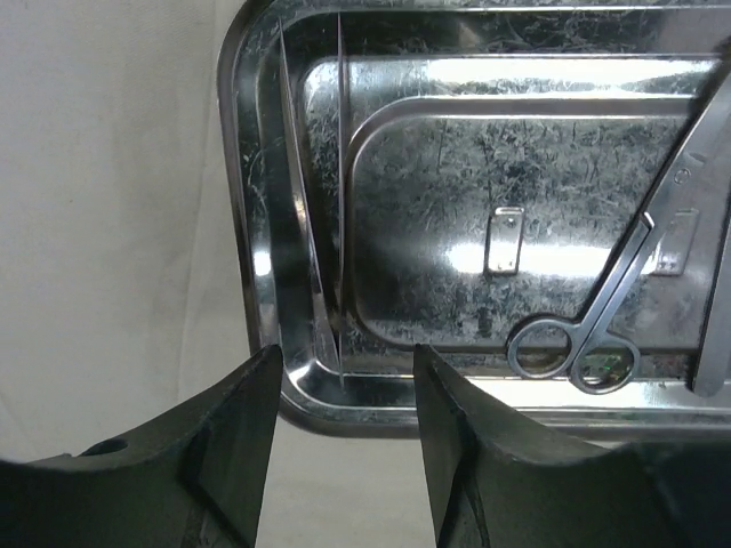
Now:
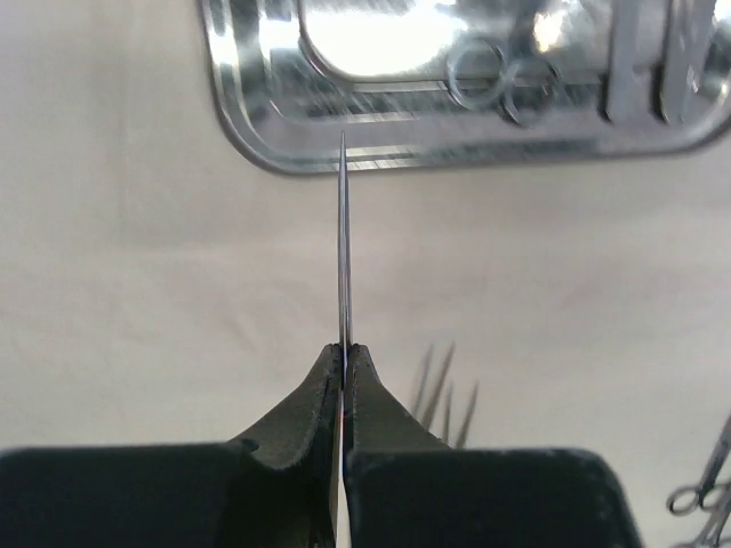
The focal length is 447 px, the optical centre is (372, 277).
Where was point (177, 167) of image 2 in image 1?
hidden
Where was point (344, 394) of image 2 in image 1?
on the gripper
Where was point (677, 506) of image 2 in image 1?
out of view
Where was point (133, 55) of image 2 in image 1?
[183, 310]
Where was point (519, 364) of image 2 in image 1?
out of view
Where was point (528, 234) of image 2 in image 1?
hidden
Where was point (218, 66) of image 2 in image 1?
[264, 327]
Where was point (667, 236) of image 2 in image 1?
out of view
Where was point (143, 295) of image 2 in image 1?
hidden
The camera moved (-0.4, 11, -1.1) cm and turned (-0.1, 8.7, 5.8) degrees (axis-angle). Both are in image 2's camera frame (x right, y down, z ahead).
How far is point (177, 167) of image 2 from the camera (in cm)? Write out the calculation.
In image 1: hidden, so can't triangulate
Depth by eye ≈ 19.4 cm
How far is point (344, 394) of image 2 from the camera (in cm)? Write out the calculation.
In image 1: it moves with the camera, so can't triangulate
Depth by eye ≈ 10.2 cm
